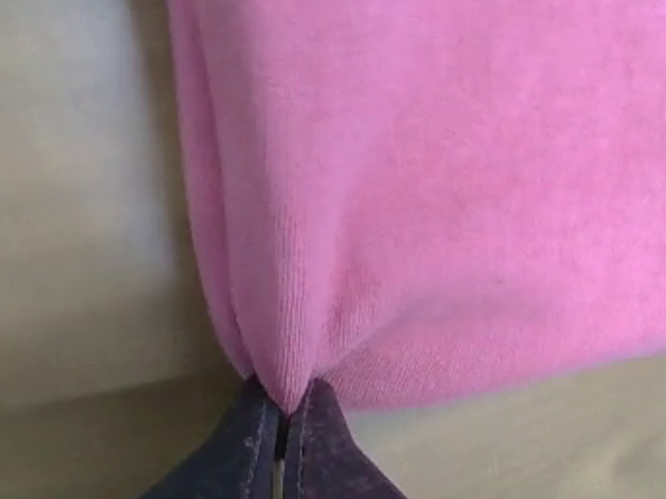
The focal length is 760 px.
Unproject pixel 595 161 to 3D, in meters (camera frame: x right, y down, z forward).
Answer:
(0.055, -0.018, 0.160)

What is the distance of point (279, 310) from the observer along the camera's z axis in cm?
12.3

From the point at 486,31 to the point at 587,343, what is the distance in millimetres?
70

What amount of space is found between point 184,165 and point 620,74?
9.4 centimetres

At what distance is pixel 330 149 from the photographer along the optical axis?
12.7 cm

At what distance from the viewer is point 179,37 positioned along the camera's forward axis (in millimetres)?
123

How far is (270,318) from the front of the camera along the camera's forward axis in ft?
0.40

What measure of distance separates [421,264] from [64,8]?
0.07 m

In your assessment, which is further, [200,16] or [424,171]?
[424,171]

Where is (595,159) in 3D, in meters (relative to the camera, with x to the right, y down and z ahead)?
(0.055, -0.018, 0.160)

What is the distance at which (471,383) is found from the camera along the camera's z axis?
15.2 centimetres

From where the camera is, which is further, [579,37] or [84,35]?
[579,37]

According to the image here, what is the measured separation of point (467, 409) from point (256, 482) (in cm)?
9.5

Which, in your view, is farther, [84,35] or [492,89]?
[492,89]

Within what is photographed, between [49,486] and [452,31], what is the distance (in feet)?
0.36

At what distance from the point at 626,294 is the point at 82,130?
11.9 cm

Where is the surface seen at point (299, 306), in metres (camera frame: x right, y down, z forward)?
(-0.006, 0.010, 0.124)

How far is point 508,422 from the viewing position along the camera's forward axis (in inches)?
7.13

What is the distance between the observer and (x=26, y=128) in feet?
0.40

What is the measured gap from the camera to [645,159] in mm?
168

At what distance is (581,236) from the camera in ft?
0.53
